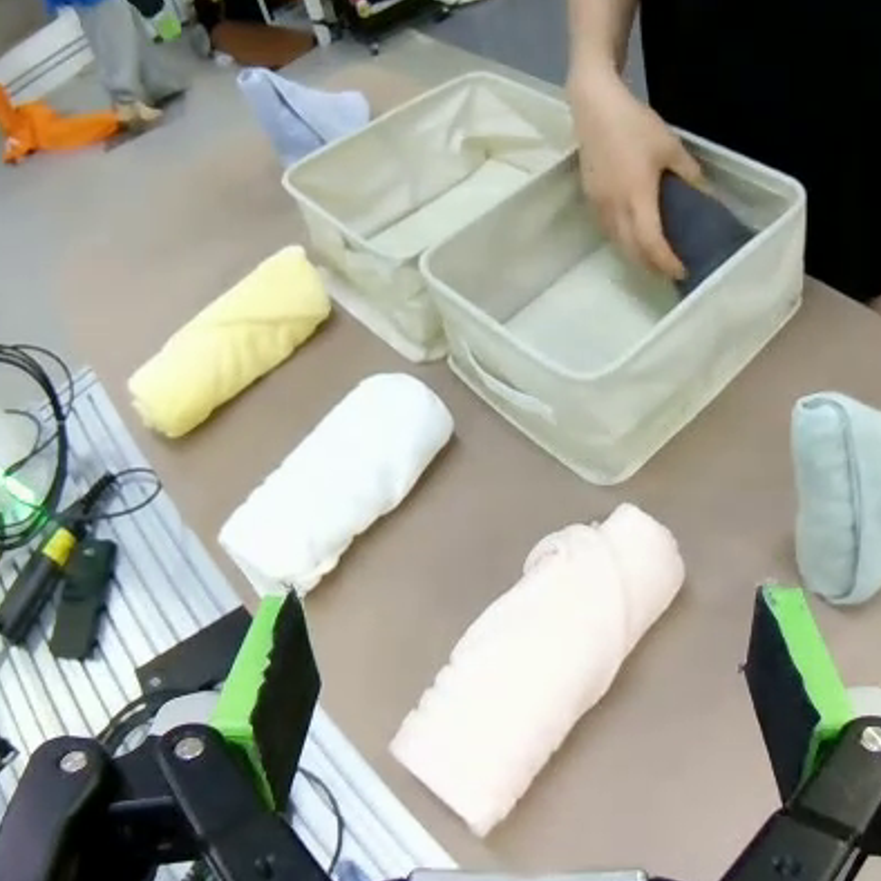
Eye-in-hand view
Q1. How far back from the lens is the dark grey rolled towel at (x=700, y=226)?
[A] 68.6 cm
[B] 47.6 cm
A1. A

Q2. Width of the pink roll at (x=540, y=674) please.
[A] 21.7 cm
[B] 9.9 cm
[C] 47.2 cm
[D] 4.6 cm
A2. B

Q3. Estimate the distance that separates the dark grey rolled towel at (x=700, y=226) and the pink roll at (x=540, y=674).
[A] 19.1 cm
[B] 39.5 cm
A3. B

Q4. Give me the depth of the pink roll at (x=540, y=674).
[A] 13.7 cm
[B] 49.5 cm
[C] 26.1 cm
A4. B

